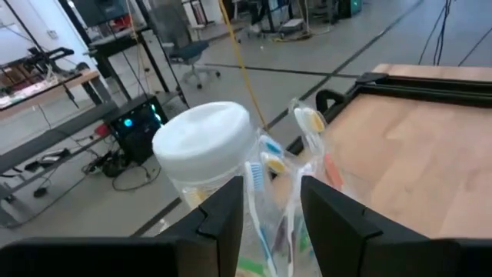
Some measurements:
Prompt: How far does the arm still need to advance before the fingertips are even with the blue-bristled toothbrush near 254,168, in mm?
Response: Estimated 112 mm.

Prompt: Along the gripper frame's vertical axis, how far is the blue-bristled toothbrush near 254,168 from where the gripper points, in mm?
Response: You'd move 47 mm down.

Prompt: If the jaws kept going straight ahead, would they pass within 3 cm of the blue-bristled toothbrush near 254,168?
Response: no

